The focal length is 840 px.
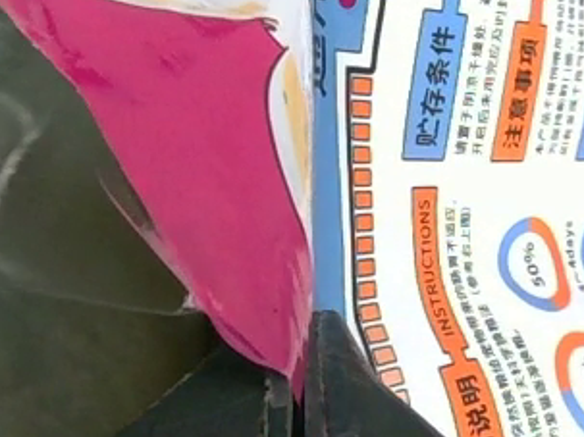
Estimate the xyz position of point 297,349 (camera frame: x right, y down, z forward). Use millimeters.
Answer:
(1, 18, 112)

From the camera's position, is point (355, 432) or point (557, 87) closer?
point (355, 432)

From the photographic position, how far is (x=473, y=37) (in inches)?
7.10

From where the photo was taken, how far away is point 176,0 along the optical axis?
14.1cm

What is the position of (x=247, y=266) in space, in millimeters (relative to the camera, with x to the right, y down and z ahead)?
(-6, 6, 112)

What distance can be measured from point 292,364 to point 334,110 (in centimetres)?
6.3

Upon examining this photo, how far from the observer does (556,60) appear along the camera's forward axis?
19.4cm

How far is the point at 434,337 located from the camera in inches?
6.33

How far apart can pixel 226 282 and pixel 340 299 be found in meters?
0.046

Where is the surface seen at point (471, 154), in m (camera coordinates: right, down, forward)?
(0.039, -0.014, 0.179)

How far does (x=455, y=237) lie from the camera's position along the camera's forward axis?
172 millimetres

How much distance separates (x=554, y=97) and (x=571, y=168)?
0.057ft

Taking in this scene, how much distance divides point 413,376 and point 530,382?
0.030 meters

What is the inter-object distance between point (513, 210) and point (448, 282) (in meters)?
0.028

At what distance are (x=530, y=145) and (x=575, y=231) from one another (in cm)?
2.3

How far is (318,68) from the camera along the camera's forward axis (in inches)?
6.25

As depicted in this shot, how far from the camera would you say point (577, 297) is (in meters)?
0.186

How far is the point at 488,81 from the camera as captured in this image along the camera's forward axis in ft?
0.598

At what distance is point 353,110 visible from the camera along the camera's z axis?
0.162 m
